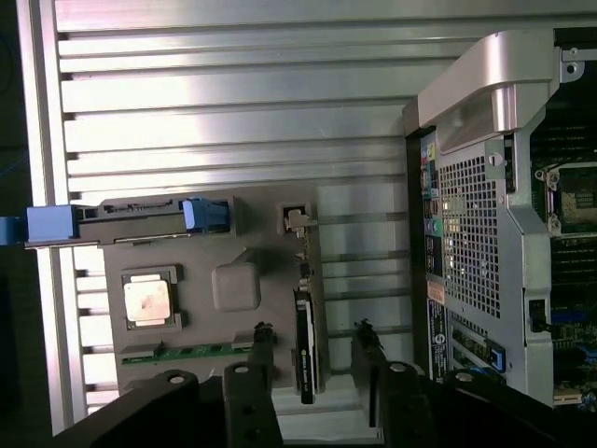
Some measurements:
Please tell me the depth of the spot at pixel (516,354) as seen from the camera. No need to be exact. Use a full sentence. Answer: The camera is separated from the spot at pixel (516,354) by 9 in.
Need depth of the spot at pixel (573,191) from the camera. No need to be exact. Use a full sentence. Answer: Judging by eye, the spot at pixel (573,191) is 14 in from the camera.
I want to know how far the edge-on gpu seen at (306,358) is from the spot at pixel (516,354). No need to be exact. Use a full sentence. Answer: Taking depth into account, the edge-on gpu seen at (306,358) and the spot at pixel (516,354) are 6 in apart.
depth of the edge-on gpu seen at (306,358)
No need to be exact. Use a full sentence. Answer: The depth of the edge-on gpu seen at (306,358) is 12 in.
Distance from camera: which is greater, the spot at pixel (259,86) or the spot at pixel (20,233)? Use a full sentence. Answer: Of the spot at pixel (259,86) and the spot at pixel (20,233), the camera is farther from the spot at pixel (259,86).
